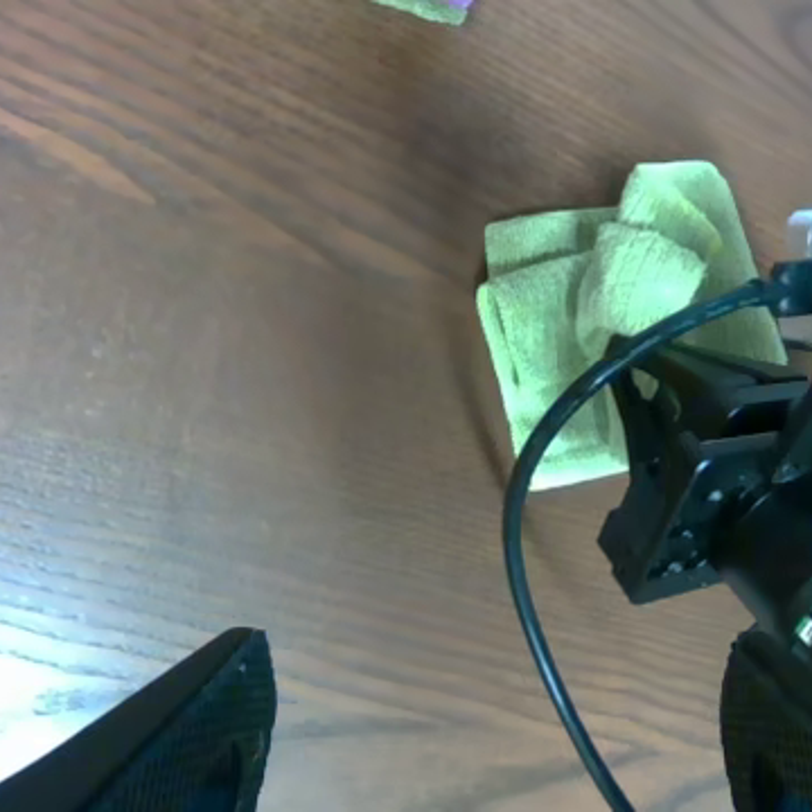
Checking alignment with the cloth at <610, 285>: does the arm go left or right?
Right, I think.
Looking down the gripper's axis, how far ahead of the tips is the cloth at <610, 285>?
That'd be 22 cm.
